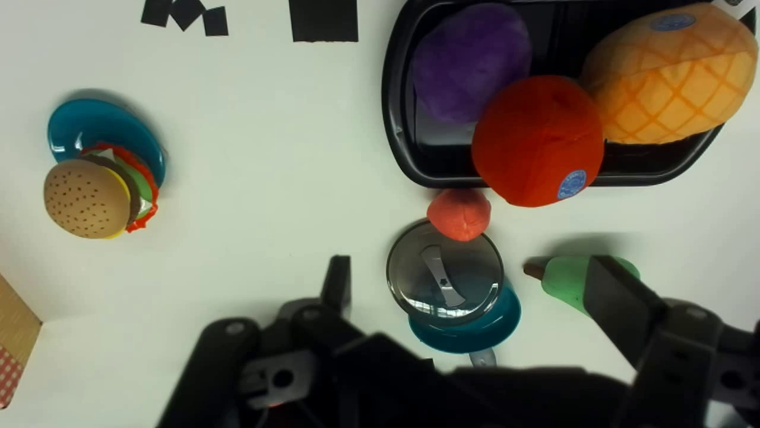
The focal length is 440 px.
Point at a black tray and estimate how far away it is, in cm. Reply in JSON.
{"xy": [571, 22], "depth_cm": 31.1}
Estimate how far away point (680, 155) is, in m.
0.338
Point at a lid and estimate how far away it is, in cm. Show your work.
Location: (444, 272)
Edges: (387, 263), (500, 290)
Apparent size = sqrt((500 - 387)**2 + (290 - 263)**2) = 116 px
Actual size ~ 11.0 cm
Depth = focal length * actual size / apparent size = 440 * 11.0 / 116 = 41.7 cm
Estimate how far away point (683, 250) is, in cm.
42.3
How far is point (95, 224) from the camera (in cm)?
33.8
